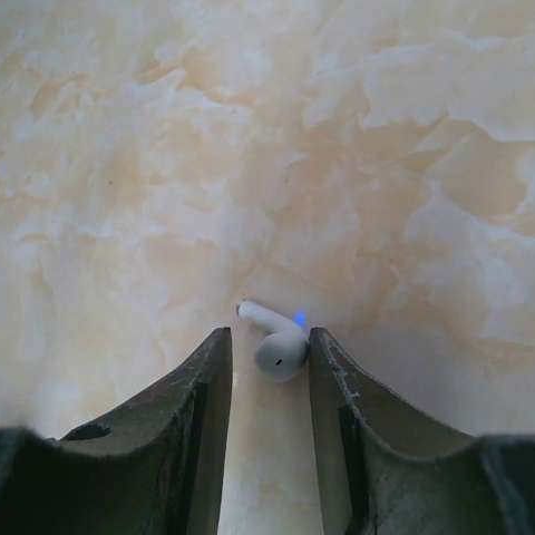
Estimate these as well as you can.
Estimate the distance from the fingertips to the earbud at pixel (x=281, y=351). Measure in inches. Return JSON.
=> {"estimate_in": 0.3}
